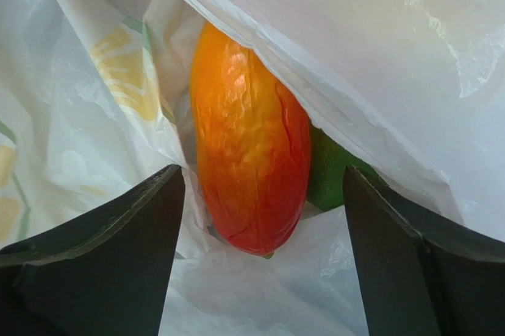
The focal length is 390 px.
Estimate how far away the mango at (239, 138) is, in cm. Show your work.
Actual size ≈ 4.3 cm
Edges: (195, 142), (310, 132)
Apparent size = sqrt((310 - 195)^2 + (142 - 132)^2) = 115 px
Distance from the camera = focal length * actual size / apparent size = 390 * 4.3 / 115 = 14.6 cm
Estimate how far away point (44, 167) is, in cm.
16.2
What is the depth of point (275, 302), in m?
0.176
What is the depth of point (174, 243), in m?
0.133
